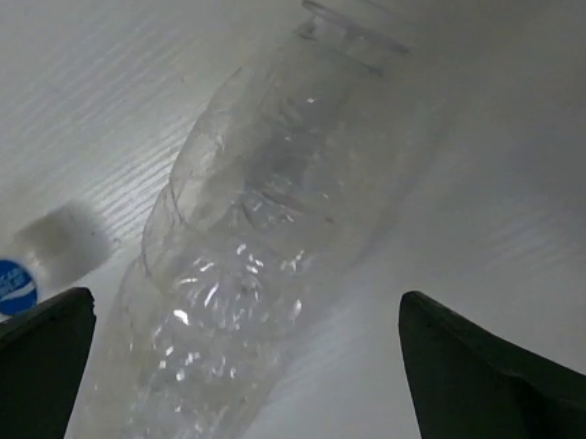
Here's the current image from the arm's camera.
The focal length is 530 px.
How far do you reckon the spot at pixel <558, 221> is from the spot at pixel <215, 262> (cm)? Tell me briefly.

About 12.6 cm, straight-line.

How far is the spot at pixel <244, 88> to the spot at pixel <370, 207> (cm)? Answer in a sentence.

My estimate is 6.2 cm.

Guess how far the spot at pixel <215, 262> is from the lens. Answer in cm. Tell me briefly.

21.1 cm, roughly.

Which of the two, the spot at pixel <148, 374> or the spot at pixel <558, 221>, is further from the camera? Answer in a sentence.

That would be the spot at pixel <148, 374>.

